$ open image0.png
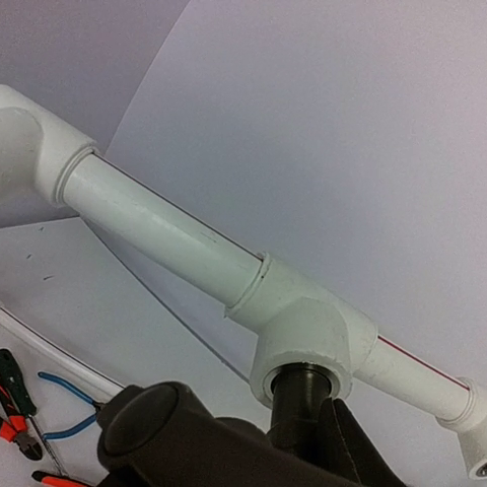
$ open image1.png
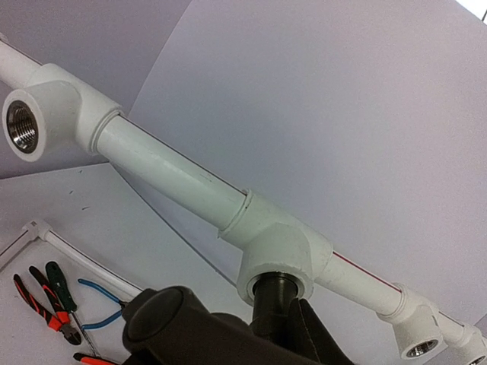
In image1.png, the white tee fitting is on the right.
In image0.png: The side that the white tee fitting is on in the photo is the right.
